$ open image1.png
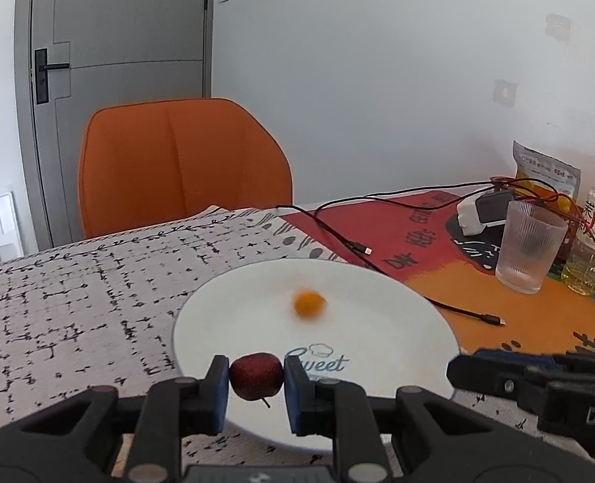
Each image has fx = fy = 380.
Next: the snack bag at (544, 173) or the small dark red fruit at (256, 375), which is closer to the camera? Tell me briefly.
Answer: That's the small dark red fruit.
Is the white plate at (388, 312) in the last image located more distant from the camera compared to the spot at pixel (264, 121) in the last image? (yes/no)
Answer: no
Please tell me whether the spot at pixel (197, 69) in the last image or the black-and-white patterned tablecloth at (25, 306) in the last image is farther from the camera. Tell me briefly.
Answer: The spot at pixel (197, 69) in the last image sits farther back.
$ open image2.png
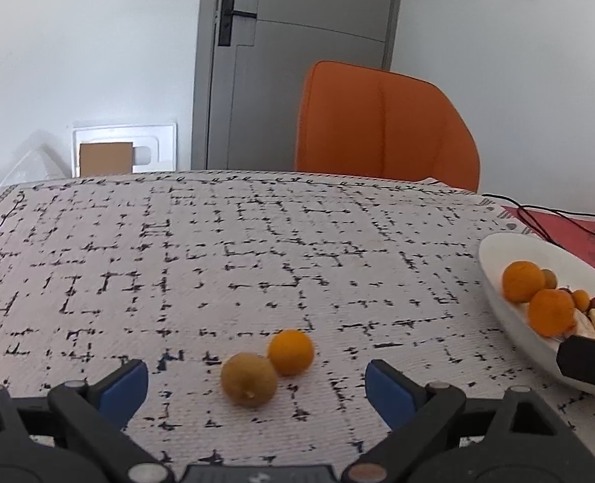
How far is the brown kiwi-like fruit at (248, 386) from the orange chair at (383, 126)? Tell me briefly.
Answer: 0.727 metres or so.
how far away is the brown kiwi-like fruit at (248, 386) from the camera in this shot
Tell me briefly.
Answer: 0.164 metres or so.
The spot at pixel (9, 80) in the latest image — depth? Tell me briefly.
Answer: 1.155 metres or so.
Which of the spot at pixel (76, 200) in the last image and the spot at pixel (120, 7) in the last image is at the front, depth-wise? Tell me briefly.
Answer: I'd say the spot at pixel (76, 200) in the last image.
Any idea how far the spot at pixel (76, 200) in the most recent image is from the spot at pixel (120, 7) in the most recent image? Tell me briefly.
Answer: They're about 1.346 metres apart.
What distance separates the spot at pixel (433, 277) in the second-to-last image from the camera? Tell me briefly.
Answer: 0.432 metres or so.
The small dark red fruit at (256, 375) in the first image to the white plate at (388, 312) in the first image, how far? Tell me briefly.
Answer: Approximately 0.204 metres.
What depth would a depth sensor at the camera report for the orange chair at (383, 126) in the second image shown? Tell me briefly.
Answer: 0.780 metres or so.
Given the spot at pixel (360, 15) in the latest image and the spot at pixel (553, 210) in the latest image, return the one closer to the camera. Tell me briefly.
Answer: The spot at pixel (553, 210) in the latest image is the nearer one.
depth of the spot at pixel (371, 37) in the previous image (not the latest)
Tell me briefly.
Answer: Estimated at 0.895 metres.
